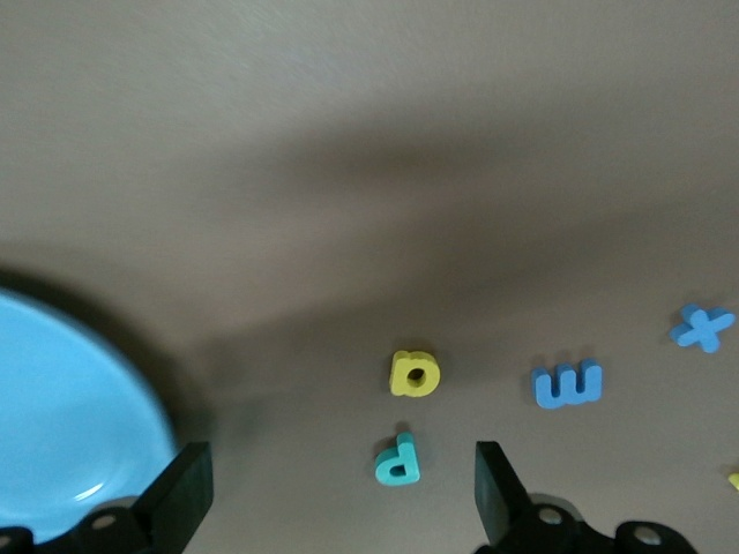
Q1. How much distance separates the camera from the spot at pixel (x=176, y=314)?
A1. Roughly 22.0 cm from the viewpoint.

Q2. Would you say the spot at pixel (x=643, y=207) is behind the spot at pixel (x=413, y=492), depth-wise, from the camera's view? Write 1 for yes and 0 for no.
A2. 0

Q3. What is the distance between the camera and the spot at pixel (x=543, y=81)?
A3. Somewhere near 18.9 cm.

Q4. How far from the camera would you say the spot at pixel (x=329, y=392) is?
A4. I'd estimate 24.4 cm.

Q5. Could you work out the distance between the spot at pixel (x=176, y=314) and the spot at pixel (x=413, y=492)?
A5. Around 17.6 cm, point to point.

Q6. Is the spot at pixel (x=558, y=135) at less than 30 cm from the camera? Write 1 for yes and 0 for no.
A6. 1

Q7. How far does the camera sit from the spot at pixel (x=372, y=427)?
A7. Around 25.4 cm.

